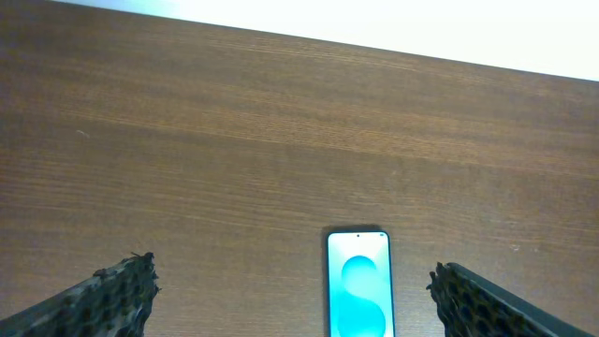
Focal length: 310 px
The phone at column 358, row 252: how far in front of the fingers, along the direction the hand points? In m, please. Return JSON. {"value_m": 0.207}
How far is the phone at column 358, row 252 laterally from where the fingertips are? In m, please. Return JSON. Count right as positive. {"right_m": 0.069}
